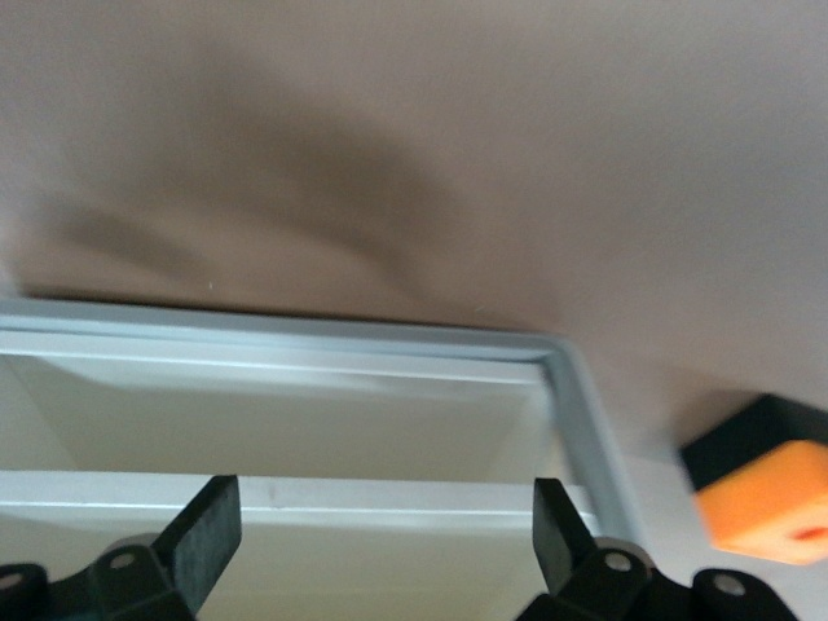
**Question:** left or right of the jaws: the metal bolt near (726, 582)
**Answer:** right

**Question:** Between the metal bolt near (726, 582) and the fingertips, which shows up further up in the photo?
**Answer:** the fingertips

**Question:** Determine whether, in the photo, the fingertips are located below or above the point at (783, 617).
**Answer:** above

